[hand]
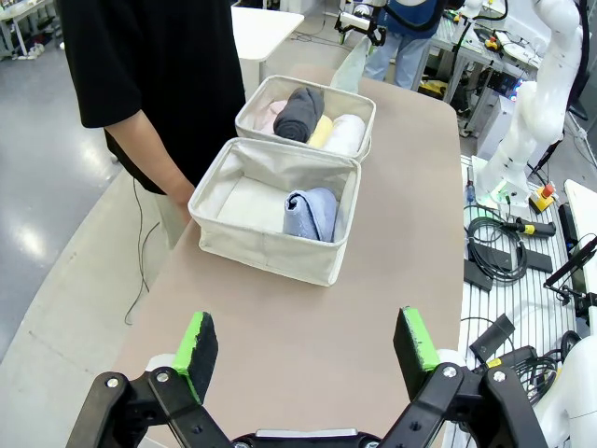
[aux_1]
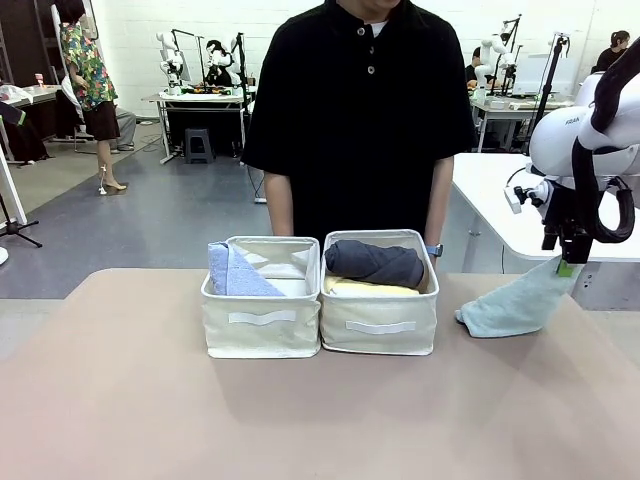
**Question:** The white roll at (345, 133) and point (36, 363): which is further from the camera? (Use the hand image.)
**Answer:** point (36, 363)

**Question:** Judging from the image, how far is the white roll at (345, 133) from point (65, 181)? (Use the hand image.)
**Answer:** around 6.5 feet

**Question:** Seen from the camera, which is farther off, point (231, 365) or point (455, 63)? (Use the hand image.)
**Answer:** point (455, 63)

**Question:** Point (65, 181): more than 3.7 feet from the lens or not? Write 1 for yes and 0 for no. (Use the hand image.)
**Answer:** 1

